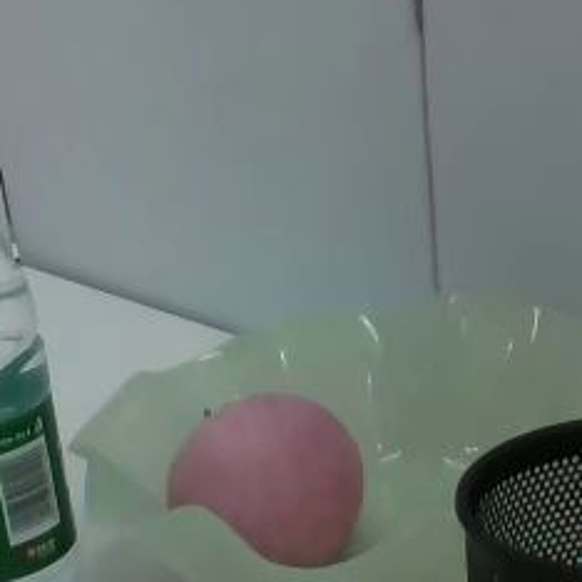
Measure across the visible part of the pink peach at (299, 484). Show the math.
Actual size ≈ 6.2 cm
Edge pixels: (197, 431), (359, 516)
Apparent size = sqrt((359 - 197)^2 + (516 - 431)^2) = 183 px
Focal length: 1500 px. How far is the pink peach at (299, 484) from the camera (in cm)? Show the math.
Distance = focal length * actual size / apparent size = 1500 * 6.2 / 183 = 50.8 cm
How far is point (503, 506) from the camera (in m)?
0.349
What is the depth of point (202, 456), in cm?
50.1
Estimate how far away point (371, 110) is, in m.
0.625
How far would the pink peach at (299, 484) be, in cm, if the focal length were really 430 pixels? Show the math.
Distance = focal length * actual size / apparent size = 430 * 6.2 / 183 = 14.6 cm
